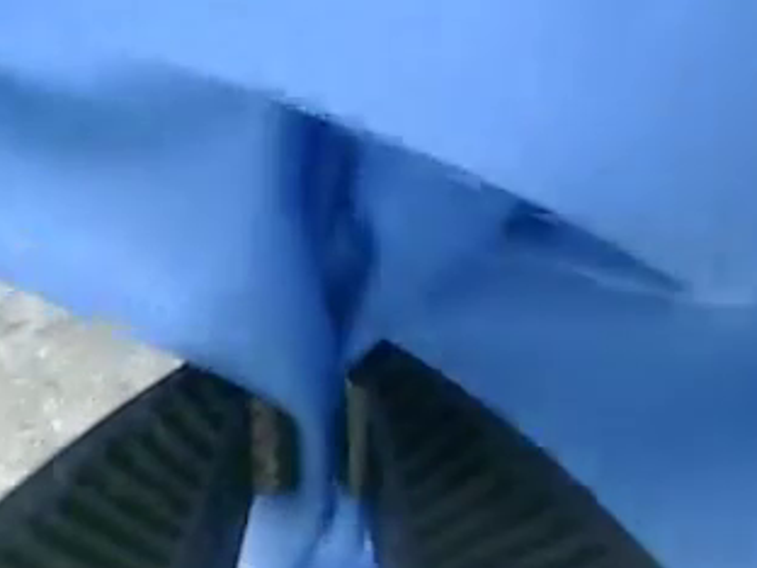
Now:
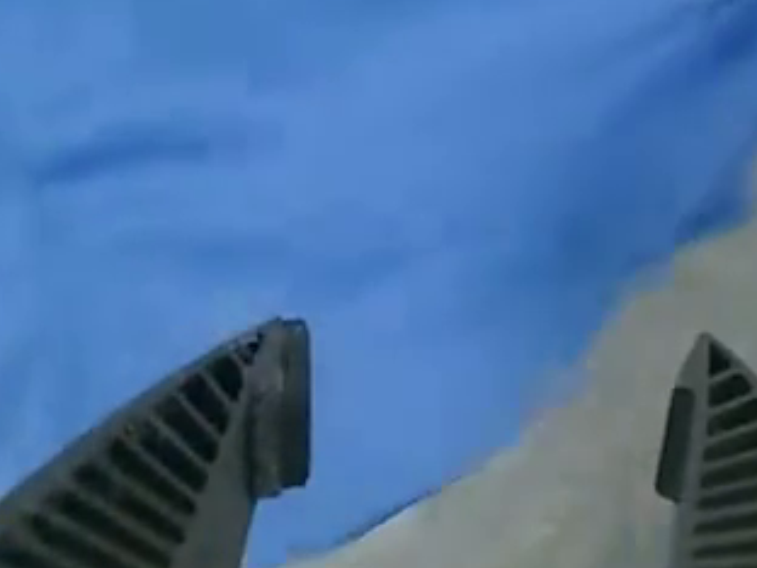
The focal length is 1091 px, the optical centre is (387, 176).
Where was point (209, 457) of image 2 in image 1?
on the gripper
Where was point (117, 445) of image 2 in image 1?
on the gripper
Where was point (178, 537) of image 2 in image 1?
on the gripper
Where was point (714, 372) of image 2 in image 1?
on the gripper
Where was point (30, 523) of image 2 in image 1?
on the gripper
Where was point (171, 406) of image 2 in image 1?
on the gripper
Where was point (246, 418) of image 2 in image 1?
on the gripper
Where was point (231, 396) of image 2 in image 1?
on the gripper
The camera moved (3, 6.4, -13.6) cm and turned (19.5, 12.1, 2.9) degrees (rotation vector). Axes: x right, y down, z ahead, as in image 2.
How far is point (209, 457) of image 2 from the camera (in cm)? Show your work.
In image 1: it moves with the camera, so can't triangulate
Depth by eye ≈ 11.2 cm
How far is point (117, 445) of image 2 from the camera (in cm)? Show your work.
In image 1: it moves with the camera, so can't triangulate
Depth by eye ≈ 10.7 cm
